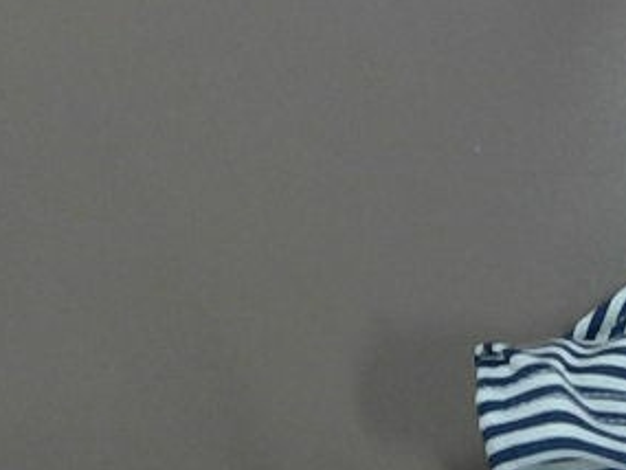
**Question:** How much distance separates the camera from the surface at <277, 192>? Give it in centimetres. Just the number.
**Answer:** 27.9

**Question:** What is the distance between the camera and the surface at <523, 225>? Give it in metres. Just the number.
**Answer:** 0.270

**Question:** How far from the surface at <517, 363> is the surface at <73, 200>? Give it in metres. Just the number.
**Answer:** 0.125

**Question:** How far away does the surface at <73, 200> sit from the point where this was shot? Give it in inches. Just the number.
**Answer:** 11.1

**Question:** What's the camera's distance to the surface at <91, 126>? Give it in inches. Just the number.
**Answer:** 11.4

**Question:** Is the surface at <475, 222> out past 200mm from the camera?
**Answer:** yep

